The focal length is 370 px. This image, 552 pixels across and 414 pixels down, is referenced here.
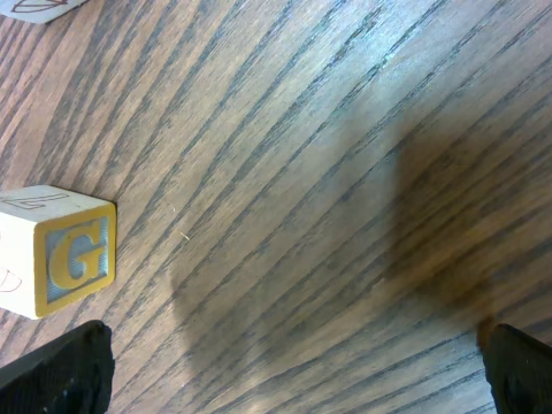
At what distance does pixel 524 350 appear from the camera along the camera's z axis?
0.246 ft

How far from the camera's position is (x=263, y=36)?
0.100 m

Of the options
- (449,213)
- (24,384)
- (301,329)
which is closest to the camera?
(24,384)

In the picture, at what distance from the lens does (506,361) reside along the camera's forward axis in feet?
0.268

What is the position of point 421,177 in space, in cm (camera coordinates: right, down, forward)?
(3.7, -0.7, 9.3)

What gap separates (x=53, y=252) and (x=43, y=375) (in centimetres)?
4.8

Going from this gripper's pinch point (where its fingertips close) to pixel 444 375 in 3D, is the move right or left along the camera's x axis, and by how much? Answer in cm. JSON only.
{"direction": "right", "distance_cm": 4.0}

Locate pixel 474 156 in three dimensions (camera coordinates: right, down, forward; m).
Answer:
(0.048, -0.012, 0.087)

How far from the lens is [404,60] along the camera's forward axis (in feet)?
0.290

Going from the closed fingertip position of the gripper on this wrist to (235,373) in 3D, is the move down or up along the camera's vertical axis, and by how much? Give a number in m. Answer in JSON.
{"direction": "down", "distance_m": 0.022}

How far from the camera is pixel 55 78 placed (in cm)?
12.8

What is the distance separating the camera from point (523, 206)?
0.085 metres

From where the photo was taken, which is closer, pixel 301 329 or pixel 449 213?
pixel 449 213

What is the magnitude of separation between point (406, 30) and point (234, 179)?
61 mm

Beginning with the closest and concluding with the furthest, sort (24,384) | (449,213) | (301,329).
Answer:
(24,384) → (449,213) → (301,329)

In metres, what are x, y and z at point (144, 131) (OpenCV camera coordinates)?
(-0.041, -0.024, 0.120)

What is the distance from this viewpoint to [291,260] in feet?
0.364

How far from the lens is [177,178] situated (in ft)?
0.391

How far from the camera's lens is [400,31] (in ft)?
0.286

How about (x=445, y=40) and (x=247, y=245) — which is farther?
(x=247, y=245)

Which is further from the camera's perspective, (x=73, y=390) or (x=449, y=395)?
(x=449, y=395)

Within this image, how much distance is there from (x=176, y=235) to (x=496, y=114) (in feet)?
0.322

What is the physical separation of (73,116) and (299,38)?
0.267 ft

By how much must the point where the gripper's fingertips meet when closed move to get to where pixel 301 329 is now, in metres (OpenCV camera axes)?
(0.000, 0.003, 0.020)

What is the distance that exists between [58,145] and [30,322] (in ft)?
0.253

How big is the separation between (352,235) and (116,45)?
9.1 cm

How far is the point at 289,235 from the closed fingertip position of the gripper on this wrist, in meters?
0.030
